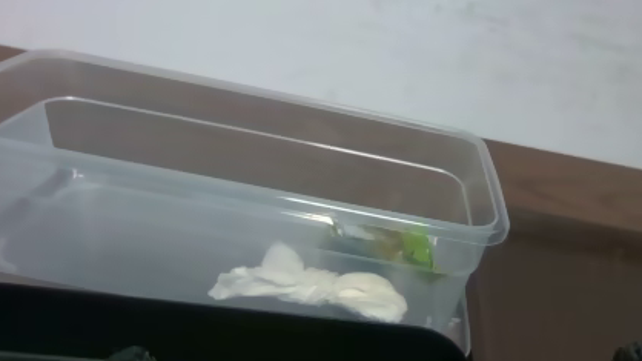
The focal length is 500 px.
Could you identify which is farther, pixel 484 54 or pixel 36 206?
pixel 484 54

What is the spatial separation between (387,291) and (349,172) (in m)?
0.117

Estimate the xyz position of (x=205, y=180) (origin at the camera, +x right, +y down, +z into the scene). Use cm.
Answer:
(-5.7, 0.0, 26.0)

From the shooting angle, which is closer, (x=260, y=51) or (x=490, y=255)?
(x=490, y=255)

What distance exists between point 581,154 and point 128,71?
20.31 inches

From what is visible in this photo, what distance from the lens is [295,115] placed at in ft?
1.233

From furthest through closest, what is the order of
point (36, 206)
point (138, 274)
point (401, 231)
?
1. point (138, 274)
2. point (36, 206)
3. point (401, 231)

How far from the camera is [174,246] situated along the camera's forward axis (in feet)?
0.974

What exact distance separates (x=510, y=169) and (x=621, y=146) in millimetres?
173

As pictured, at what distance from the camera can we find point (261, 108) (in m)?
0.381

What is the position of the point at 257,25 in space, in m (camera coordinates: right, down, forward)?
(-0.071, -0.178, 0.590)

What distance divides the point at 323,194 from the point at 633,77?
0.410m

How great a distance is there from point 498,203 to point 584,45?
370mm

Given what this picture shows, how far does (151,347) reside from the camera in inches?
10.92

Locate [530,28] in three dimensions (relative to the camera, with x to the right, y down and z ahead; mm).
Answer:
(235, -171, 538)

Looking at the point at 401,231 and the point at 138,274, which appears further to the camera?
the point at 138,274

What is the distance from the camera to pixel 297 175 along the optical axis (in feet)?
1.311

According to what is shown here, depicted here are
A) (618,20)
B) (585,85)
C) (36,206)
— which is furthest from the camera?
(585,85)

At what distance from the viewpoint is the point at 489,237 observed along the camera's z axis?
24.3 centimetres

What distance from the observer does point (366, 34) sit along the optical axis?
57.2 centimetres

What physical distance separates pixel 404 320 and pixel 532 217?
0.202 meters

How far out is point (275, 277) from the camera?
1.009 feet

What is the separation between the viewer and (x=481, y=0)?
533mm
